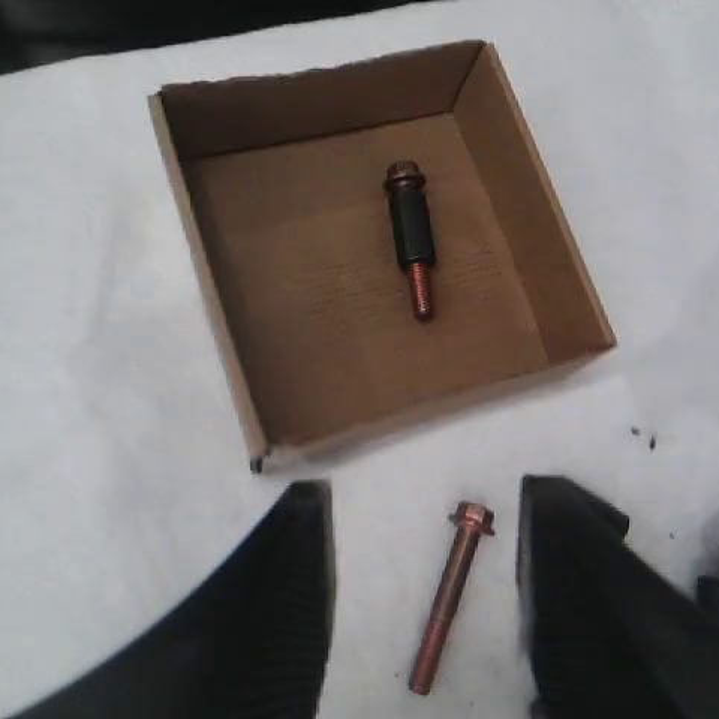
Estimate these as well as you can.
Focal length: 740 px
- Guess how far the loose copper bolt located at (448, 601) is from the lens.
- 29.5 cm
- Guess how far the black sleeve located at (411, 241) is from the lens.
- 33.4 cm
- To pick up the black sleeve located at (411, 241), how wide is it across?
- 1.7 cm
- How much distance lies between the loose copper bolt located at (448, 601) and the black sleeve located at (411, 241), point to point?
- 15.3 cm
